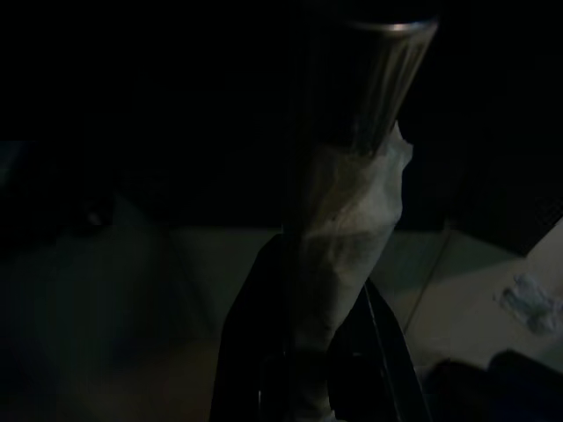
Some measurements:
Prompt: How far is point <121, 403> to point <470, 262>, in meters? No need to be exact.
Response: 0.86

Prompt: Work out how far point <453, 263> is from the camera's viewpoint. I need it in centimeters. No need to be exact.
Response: 77

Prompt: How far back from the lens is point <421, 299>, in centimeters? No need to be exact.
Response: 75

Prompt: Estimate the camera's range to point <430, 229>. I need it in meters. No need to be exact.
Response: 0.80

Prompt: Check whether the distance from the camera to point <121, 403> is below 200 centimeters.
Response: Yes

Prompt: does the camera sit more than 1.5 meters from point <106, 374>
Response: No

